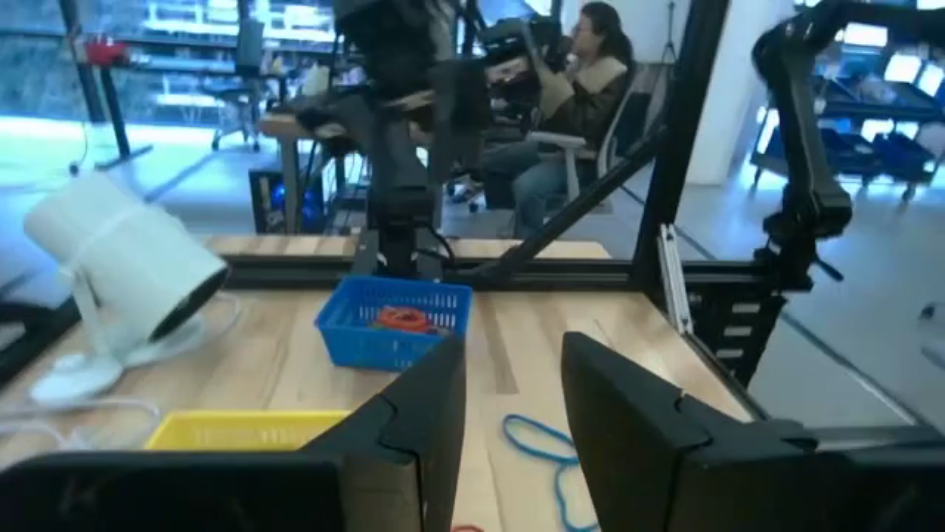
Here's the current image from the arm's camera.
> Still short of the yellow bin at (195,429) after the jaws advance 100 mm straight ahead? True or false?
True.
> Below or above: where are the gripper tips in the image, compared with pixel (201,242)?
Below.
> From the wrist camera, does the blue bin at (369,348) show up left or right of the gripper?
Left.
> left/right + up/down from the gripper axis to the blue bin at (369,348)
Left by 119 mm, down by 185 mm.
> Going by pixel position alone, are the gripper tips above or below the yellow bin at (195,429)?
Above.
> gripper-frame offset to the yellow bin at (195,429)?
Left by 221 mm, down by 178 mm, forward by 197 mm.
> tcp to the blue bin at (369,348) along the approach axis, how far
334 mm.
